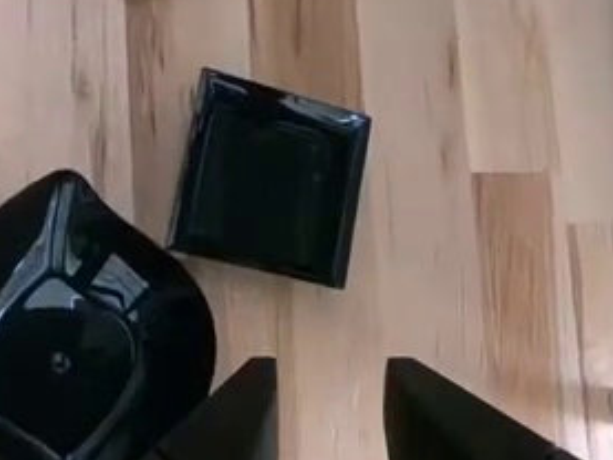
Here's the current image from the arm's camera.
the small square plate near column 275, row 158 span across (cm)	6
